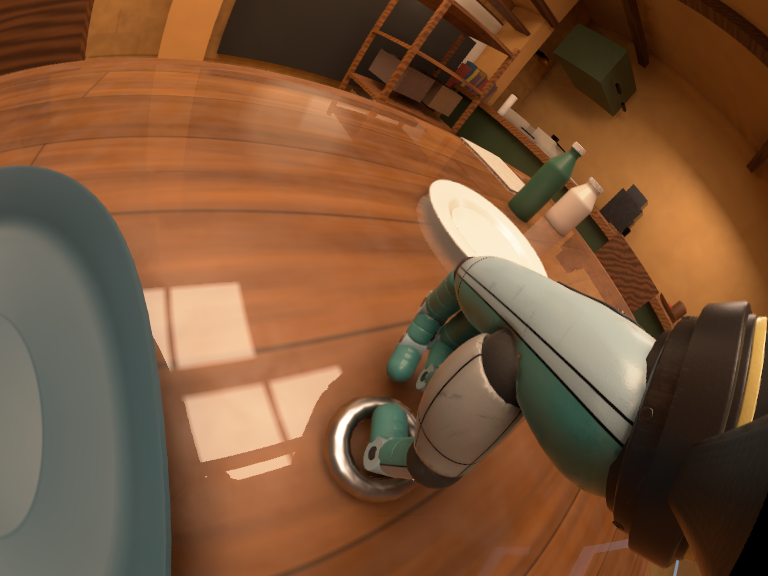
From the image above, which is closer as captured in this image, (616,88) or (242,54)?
(242,54)

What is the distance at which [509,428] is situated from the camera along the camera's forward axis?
3.24 inches

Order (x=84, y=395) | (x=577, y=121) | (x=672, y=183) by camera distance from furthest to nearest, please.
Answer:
(x=577, y=121), (x=672, y=183), (x=84, y=395)

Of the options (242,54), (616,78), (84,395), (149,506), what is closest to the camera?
(149,506)

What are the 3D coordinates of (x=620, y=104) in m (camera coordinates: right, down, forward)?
(3.097, -2.403, 2.361)

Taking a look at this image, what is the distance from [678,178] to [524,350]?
14.378ft

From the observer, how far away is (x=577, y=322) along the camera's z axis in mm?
64

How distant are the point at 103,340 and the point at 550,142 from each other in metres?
3.679

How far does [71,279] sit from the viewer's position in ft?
0.328

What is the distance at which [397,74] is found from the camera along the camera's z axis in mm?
1577

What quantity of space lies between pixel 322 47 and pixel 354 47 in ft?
1.076

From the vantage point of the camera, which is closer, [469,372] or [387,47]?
[469,372]

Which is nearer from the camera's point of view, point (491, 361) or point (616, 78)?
point (491, 361)

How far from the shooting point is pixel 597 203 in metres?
3.084

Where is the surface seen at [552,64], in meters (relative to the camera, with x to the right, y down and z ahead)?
(2.625, -3.481, 3.041)

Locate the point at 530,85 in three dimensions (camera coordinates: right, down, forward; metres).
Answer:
(2.283, -3.155, 3.361)

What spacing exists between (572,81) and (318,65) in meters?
3.373

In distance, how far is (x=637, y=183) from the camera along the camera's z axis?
101.54 inches

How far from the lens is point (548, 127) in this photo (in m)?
3.436

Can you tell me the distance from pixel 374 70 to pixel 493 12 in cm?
202.9

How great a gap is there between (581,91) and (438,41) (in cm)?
224.8

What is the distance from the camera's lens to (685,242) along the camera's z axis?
2.157 metres

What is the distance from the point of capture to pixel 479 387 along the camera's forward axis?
80 mm
